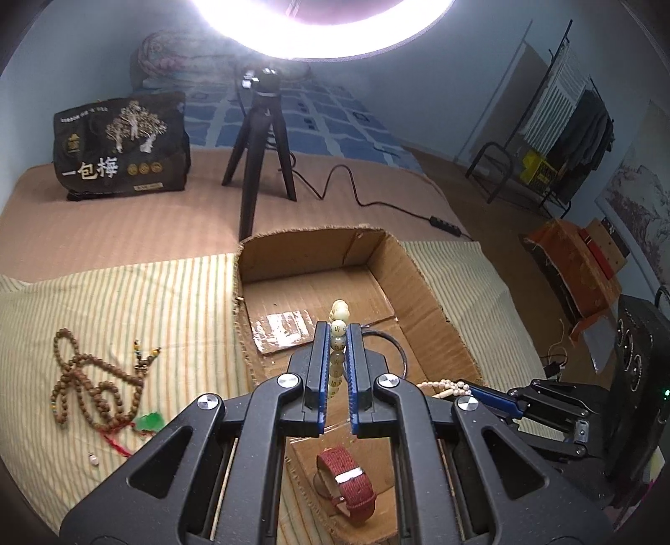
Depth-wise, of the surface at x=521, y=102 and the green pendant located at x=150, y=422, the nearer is the green pendant located at x=150, y=422.
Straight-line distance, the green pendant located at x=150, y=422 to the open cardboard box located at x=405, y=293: 28 centimeters.
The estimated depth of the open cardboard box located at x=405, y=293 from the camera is 27 centimeters.
